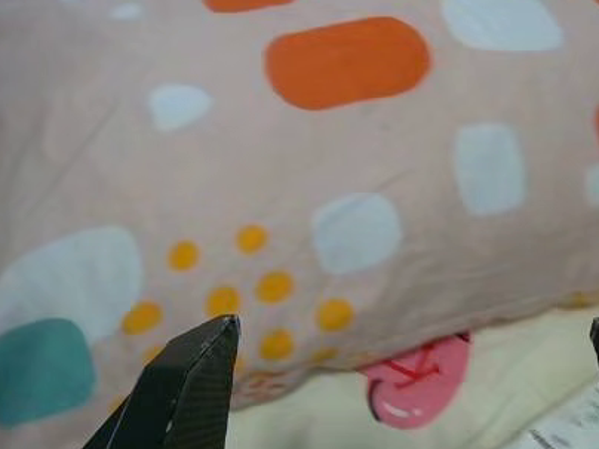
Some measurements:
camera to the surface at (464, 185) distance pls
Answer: around 277 mm
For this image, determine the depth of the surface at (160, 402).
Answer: around 82 mm
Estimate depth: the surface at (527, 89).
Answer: around 292 mm
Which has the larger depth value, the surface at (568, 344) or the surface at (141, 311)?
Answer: the surface at (568, 344)
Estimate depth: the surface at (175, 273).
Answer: around 260 mm
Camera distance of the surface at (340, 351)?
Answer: around 284 mm
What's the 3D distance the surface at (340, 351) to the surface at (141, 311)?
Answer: around 90 mm
